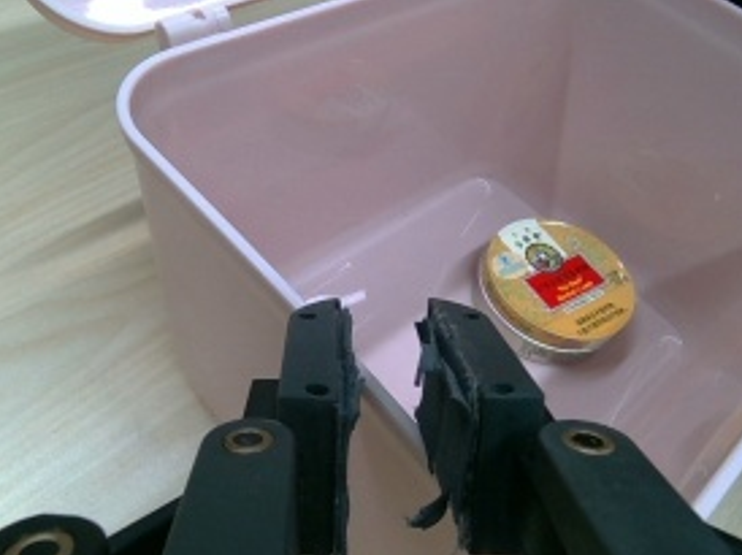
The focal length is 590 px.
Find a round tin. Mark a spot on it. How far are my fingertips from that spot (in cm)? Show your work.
Where the fingertips would meet: at (385, 361), depth ≈ 11.4 cm
Round tin: at (556, 288), depth ≈ 25.7 cm
Ahead = object depth − fingertip depth = 25.7 − 11.4 = 14.3 cm
Right of the fingertips ≈ 8.7 cm
Down from the fingertips ≈ -2.2 cm
Straight-line distance = √(ahead² + right² + down²) = √(14.3² + 8.7² + (-2.2)²) = 16.9 cm
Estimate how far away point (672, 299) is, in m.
0.279
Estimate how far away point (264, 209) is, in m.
0.233
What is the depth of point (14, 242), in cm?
26.6
